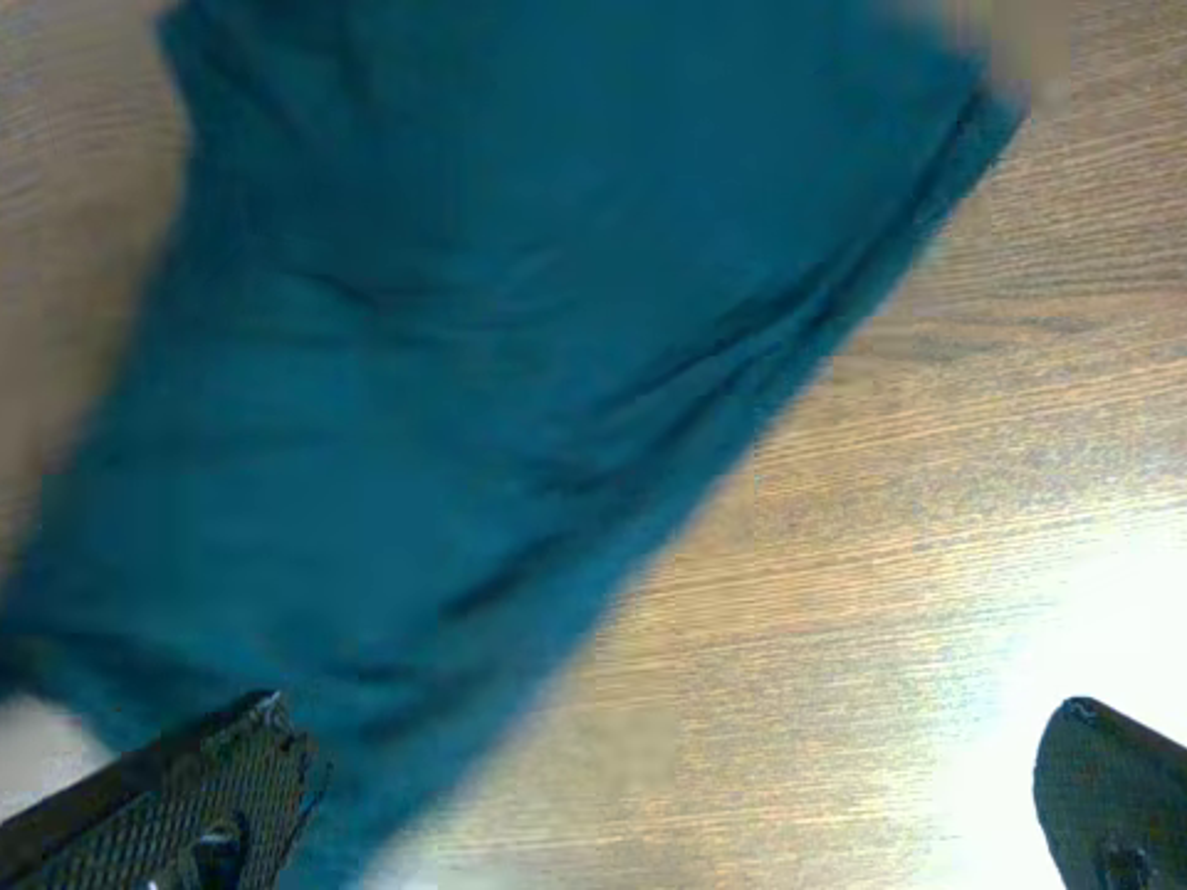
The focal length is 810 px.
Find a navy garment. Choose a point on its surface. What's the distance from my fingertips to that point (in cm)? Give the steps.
Where the fingertips would meet: at (666, 736), depth ~ 9.5 cm
Navy garment: at (557, 213), depth ~ 35.2 cm
Forward = object depth - fingertip depth = 35.2 - 9.5 = 25.7 cm
Right of the fingertips ~ -4.8 cm
Down from the fingertips ~ -13.5 cm
Straight-line distance = sqrt(forward**2 + right**2 + down**2) = sqrt(25.7**2 + (-4.8)**2 + (-13.5)**2) = 29.4 cm
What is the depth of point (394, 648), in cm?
37.4
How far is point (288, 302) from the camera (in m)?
0.375
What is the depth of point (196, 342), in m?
0.388
